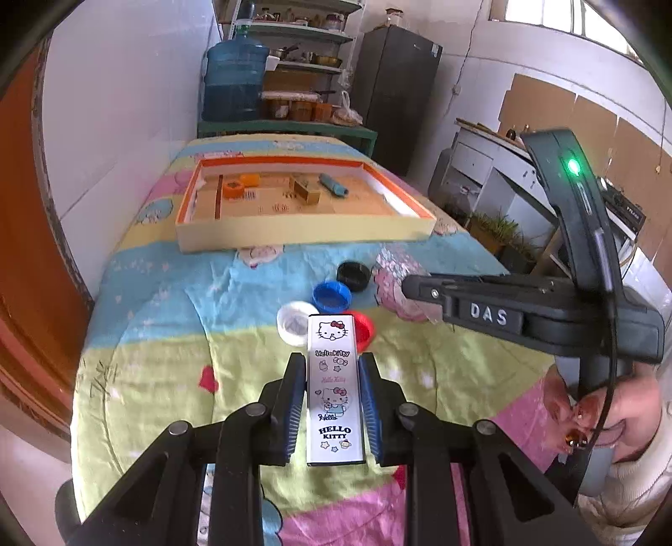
Input: Tell me the distance between the camera and the surface at (373, 204). [inches] Number only.
Output: 14.5
Input: Can you estimate how far the surface at (373, 204) is from the surface at (236, 229) in inches? Number only.
Output: 8.7
Input: distance from camera to the surface at (481, 210) in inches? Number only.
Output: 49.9
Input: The surface at (452, 292) is how far from the camera in inches? Number only.
Output: 4.4
Input: Looking at this photo, what's the depth of the surface at (236, 229) in inches? Number only.
Output: 8.8
Input: Can you tell how far the surface at (294, 122) is from the camera in inches? Number only.
Output: 36.6
